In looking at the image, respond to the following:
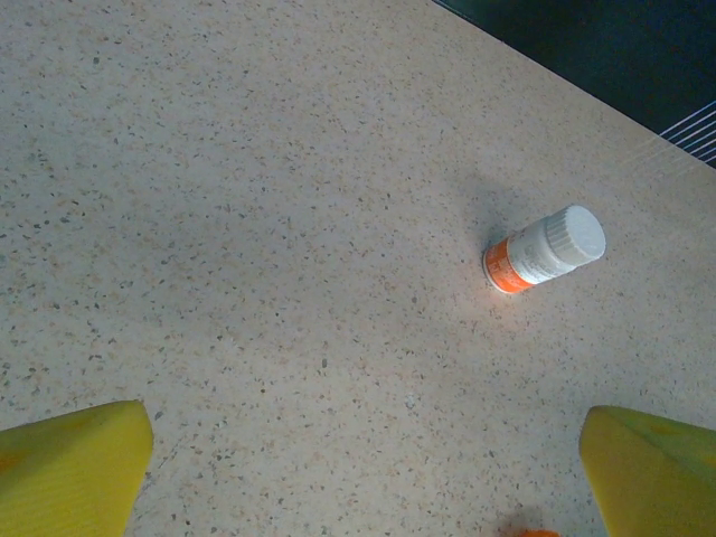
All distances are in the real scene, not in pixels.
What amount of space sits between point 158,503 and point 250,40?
0.311 m

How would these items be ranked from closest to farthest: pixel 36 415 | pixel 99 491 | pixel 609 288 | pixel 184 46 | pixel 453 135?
pixel 99 491 → pixel 36 415 → pixel 184 46 → pixel 453 135 → pixel 609 288

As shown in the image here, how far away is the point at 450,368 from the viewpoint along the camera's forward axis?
0.308 m

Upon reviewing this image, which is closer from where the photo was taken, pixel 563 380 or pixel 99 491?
pixel 99 491

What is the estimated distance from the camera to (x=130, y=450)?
0.089 metres

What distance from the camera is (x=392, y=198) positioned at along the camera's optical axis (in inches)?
13.36

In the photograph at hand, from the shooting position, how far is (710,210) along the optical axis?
24.03 inches

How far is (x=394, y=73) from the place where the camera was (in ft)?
1.294

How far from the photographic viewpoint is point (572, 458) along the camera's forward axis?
1.088ft

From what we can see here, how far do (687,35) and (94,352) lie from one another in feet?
2.116

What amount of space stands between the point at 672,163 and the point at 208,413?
682 mm

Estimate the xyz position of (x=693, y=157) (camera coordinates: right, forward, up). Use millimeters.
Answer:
(505, 649, 167)

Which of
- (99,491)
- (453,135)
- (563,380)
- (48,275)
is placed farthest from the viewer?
(453,135)

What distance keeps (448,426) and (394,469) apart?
0.050 meters

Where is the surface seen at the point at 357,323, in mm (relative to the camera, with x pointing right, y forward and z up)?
(0, 287, -37)

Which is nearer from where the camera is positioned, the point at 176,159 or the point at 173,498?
the point at 173,498

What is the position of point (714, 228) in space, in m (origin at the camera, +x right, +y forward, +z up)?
(0.491, 0.593, 0.054)

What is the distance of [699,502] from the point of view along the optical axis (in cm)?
6.4

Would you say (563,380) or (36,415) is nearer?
(36,415)

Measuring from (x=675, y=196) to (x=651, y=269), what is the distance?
0.163m

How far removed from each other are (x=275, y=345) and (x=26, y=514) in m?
0.194

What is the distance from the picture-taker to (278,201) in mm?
291

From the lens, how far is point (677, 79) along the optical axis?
0.537 meters
